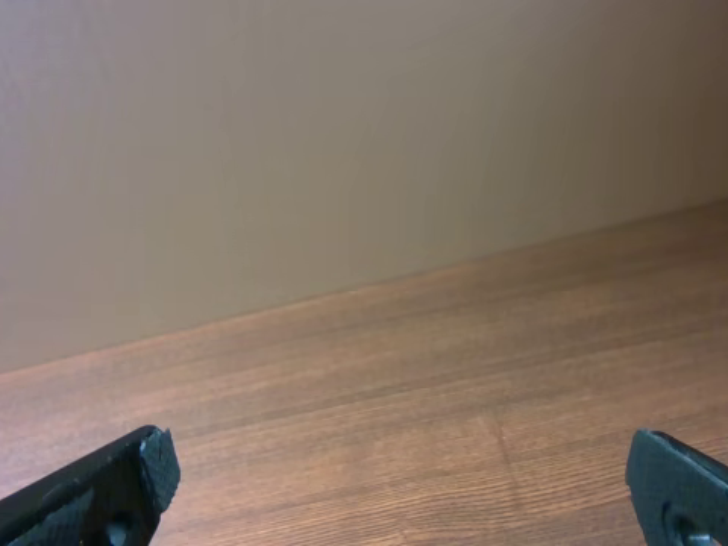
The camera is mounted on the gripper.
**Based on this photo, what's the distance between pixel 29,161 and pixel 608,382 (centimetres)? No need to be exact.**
about 62 cm

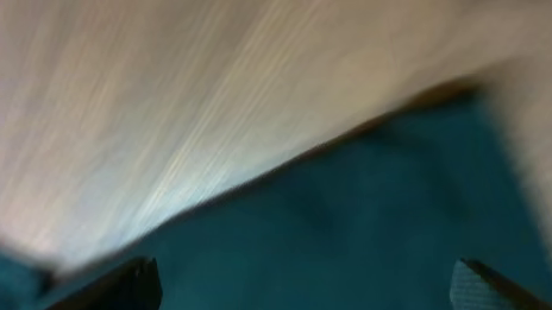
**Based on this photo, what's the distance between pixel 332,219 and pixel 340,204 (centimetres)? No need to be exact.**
about 1 cm

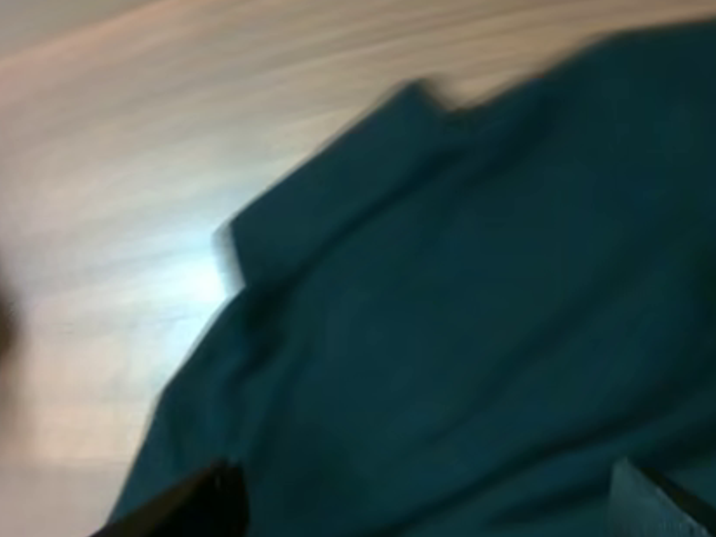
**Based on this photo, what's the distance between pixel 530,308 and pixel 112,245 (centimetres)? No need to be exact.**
about 34 cm

